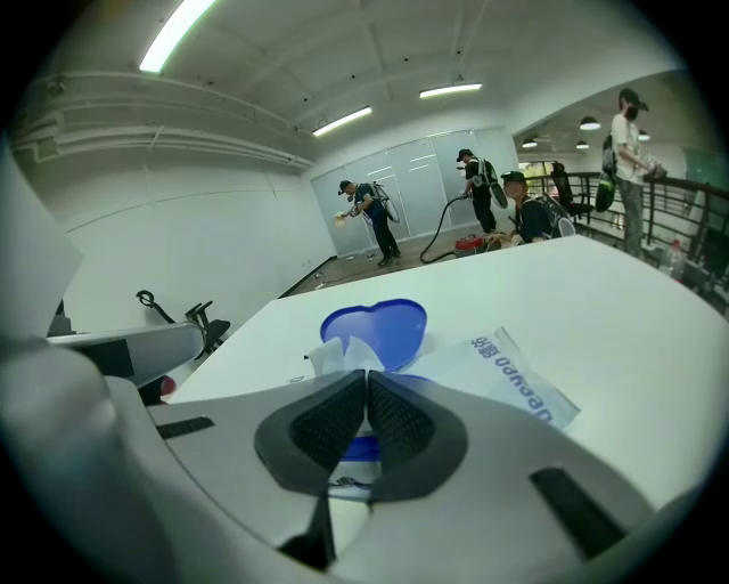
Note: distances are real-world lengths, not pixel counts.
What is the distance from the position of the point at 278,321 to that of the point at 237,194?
3.341 metres

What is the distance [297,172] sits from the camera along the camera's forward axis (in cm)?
392.9

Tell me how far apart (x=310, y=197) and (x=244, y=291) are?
10.548 feet

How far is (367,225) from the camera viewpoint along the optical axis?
14.376ft

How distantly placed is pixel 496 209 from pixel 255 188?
5.233 meters

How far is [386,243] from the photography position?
117.89 inches

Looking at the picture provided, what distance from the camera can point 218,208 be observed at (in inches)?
80.15

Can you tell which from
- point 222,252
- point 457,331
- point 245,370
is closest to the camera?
point 457,331

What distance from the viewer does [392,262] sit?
2934mm

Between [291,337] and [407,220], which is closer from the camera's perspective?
[291,337]

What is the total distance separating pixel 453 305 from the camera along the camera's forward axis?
0.772 ft

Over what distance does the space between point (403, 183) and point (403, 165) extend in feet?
1.365

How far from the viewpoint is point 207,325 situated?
1330 mm

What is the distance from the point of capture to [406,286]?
330mm

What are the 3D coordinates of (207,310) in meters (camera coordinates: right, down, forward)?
(-2.105, 0.281, 1.792)

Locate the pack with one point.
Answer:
(512,375)

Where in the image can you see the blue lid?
(376, 329)

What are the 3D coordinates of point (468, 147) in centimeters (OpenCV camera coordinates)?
(238.3, -332.4, 299.8)

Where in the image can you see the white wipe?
(345, 357)
